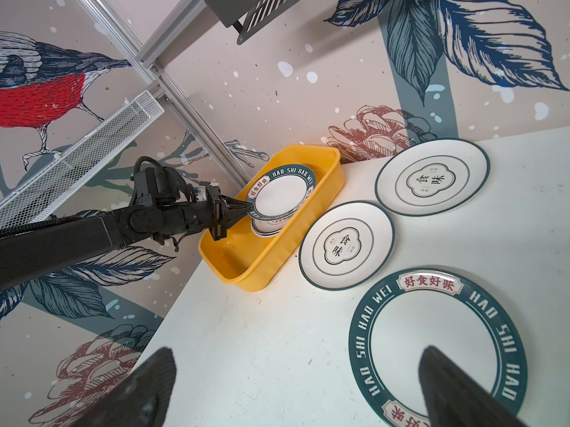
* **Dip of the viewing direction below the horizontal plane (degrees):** 34
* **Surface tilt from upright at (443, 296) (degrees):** 75
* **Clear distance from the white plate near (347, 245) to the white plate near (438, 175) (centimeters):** 1.3
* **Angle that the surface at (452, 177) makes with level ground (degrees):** 2
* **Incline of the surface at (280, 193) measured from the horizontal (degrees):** 8
